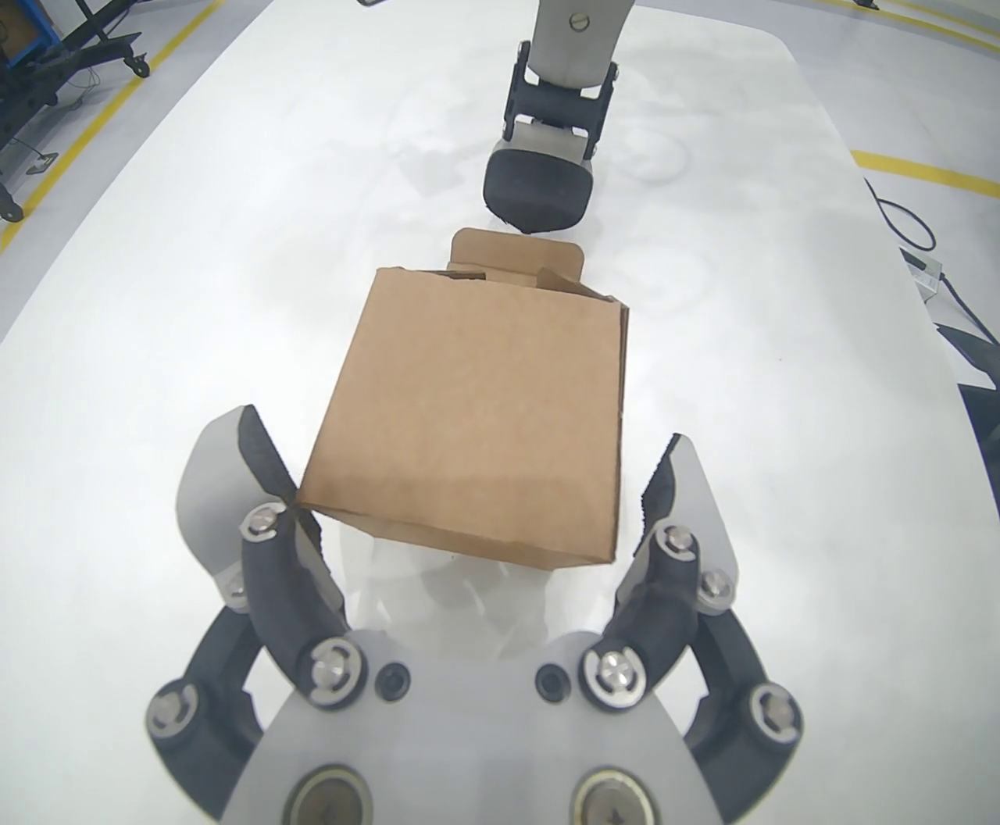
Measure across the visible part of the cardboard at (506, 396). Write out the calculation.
True size ≈ 8.0 cm
Opposite edges: (343, 366), (620, 418)
Apparent size = √((620 - 343)² + (418 - 366)²) = 282 px
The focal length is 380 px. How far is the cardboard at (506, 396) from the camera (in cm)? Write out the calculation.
Depth = focal length · true size / apparent size = 380 · 8.0 / 282 = 10.8 cm
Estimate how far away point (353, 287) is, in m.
0.223
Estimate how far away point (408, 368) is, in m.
0.107
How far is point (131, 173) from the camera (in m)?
0.269
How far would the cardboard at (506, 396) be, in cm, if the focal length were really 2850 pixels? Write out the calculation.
Depth = focal length · true size / apparent size = 2850 · 8.0 / 282 = 80.9 cm
